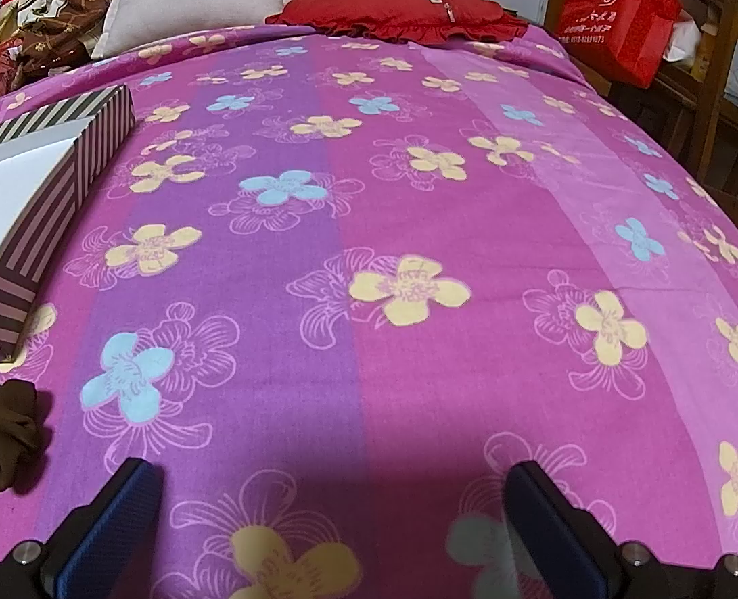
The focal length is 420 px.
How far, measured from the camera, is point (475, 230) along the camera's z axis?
0.192m

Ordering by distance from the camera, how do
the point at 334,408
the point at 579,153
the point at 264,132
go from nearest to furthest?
1. the point at 334,408
2. the point at 264,132
3. the point at 579,153

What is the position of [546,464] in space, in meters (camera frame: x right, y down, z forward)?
(0.057, 0.050, 0.115)

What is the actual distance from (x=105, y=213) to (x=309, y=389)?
15.5 cm

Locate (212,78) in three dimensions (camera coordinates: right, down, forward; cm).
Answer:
(-14.4, -21.9, 34.1)

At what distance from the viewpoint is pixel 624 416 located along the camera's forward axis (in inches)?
5.05

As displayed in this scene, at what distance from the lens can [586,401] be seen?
132 mm

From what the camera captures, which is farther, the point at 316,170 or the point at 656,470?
the point at 316,170

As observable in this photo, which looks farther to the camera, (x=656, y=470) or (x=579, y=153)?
(x=579, y=153)

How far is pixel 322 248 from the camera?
0.173 m

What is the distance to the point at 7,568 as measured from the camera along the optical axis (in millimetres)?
43

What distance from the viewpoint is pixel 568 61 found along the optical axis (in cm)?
47.0

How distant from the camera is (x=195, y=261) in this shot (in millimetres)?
163

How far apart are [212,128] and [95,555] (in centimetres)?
26.7

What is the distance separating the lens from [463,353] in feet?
0.465

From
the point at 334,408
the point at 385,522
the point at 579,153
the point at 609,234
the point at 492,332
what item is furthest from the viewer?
the point at 579,153

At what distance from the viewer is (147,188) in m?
0.202

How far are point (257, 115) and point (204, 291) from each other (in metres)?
0.178

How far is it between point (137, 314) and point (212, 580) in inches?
4.03

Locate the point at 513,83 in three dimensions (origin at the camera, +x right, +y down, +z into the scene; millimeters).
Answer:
(160, -237, 389)

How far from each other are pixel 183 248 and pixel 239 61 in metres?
0.331

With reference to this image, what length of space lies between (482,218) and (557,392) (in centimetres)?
9.7

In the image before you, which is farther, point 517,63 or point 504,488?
point 517,63
